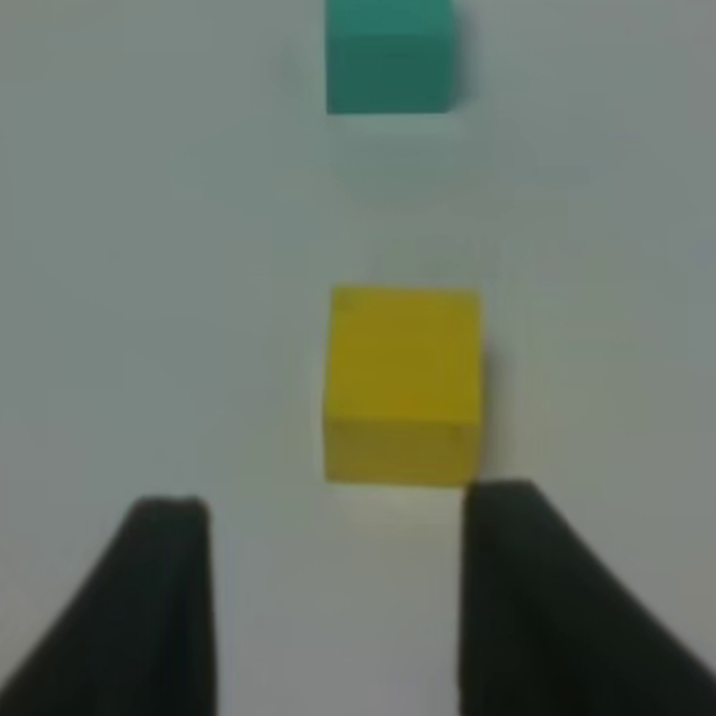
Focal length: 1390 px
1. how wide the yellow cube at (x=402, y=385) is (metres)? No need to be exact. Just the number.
0.04
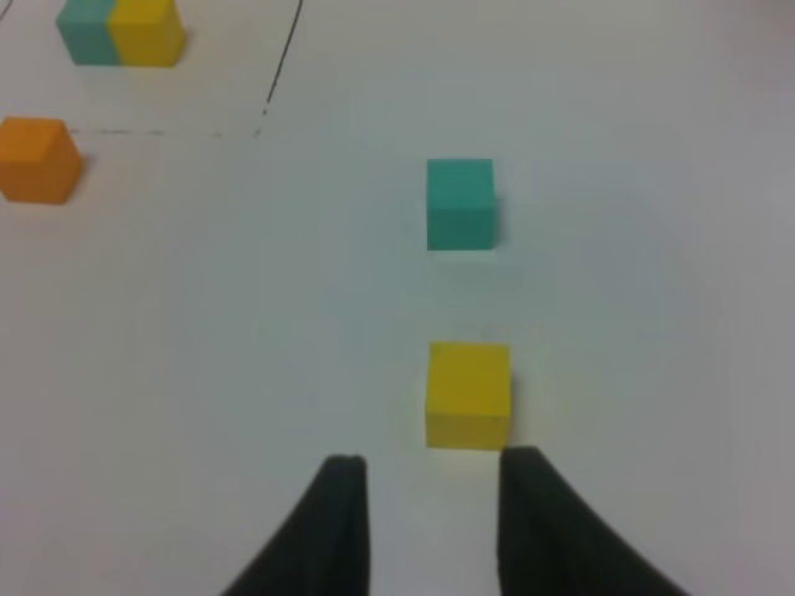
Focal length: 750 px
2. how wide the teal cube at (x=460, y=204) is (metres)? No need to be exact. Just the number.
0.04
